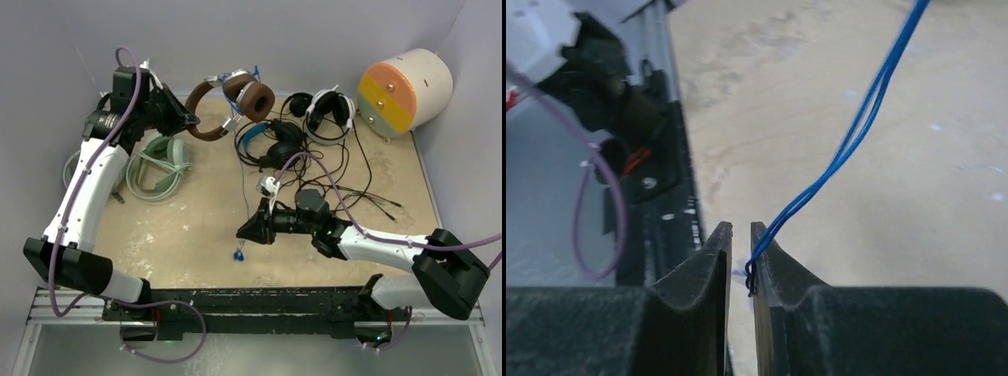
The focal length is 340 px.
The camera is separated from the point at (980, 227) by 23.7cm.
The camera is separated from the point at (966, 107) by 27.5cm.
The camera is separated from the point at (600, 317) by 3.2cm.
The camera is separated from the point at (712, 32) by 47.7cm.
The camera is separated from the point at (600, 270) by 37.9cm.
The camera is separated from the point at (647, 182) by 39.3cm.
